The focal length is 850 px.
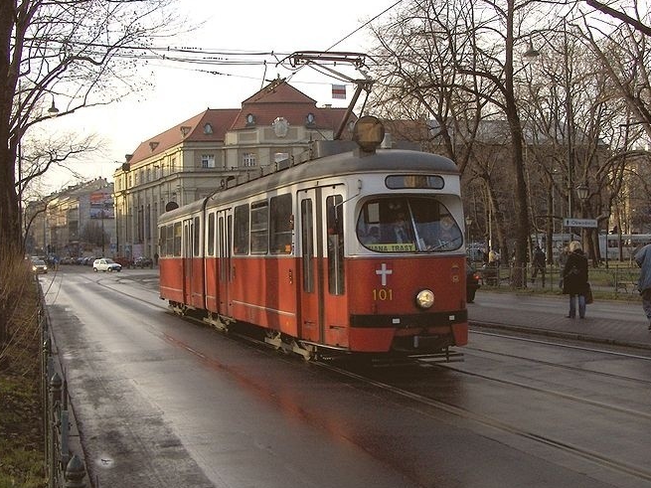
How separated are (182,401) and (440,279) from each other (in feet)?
12.4

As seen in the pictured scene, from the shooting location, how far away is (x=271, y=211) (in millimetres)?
14340

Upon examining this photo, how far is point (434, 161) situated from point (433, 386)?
10.4ft

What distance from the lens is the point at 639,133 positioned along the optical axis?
45506 mm

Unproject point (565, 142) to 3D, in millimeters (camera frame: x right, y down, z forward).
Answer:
(15275, -6466, 54126)

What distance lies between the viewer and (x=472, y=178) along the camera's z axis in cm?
4828

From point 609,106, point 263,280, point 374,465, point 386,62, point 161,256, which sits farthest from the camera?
point 609,106

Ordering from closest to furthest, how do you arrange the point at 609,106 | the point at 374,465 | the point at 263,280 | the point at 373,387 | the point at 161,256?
the point at 374,465, the point at 373,387, the point at 263,280, the point at 161,256, the point at 609,106

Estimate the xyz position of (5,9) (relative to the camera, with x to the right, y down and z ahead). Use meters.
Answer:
(-5.23, -3.83, 13.84)

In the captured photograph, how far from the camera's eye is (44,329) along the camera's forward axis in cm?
1190

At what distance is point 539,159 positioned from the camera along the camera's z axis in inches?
2019

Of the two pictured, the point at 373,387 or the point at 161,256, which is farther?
the point at 161,256

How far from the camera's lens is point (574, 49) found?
4204 centimetres

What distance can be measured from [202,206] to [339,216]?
9.59 meters

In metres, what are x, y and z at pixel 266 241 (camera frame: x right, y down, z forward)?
(-1.01, -0.05, 14.62)

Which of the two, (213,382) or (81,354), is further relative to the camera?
(81,354)

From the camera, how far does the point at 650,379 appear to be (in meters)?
11.2

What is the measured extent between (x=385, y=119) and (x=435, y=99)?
3.26 m

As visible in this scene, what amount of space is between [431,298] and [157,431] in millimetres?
4294

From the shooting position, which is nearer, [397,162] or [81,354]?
[397,162]

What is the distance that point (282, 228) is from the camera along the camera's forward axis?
45.1ft

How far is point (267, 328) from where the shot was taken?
15.3 m

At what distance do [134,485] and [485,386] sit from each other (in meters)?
5.44
